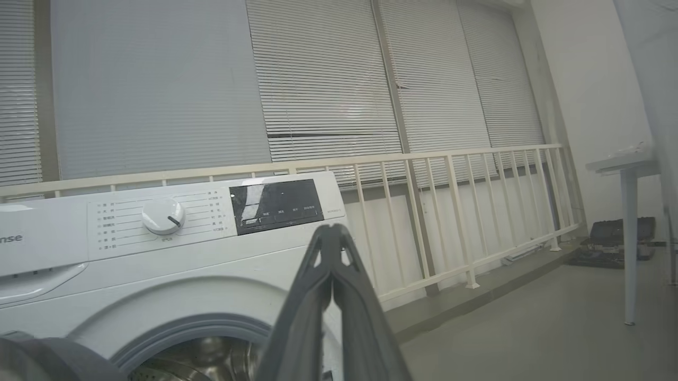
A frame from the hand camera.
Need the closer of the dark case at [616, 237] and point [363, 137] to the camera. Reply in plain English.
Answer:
Point [363, 137], I think.
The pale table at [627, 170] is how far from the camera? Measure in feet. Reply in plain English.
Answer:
The pale table at [627, 170] sits about 2.9 feet away.
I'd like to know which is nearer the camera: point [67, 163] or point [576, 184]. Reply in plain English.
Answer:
Going with point [67, 163].
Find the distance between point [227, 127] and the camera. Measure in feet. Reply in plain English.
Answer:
Estimated at 3.8 feet.
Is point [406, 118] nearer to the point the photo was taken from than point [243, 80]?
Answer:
no
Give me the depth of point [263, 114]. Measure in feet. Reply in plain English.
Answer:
4.0 feet or so.
